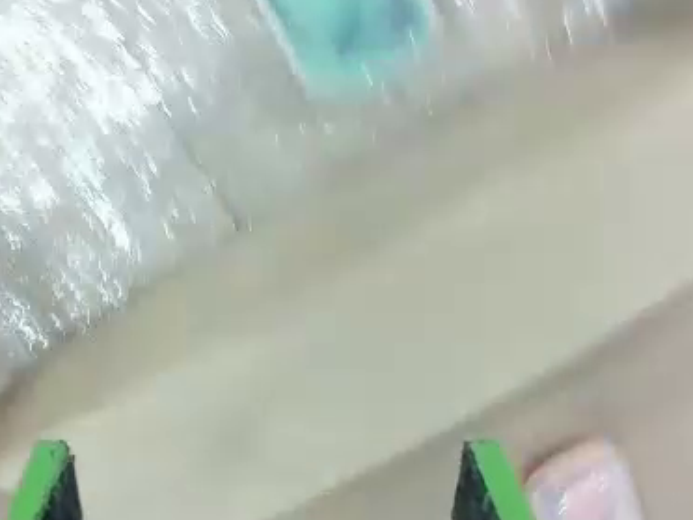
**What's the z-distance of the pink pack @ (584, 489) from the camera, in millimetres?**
approximately 378 mm

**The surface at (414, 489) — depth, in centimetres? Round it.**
approximately 37 cm

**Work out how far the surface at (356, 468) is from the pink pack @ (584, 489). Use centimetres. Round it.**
approximately 16 cm

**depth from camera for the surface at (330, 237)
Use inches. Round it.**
approximately 10 in

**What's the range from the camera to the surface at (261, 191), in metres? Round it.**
approximately 0.29 m

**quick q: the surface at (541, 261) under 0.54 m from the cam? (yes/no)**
yes

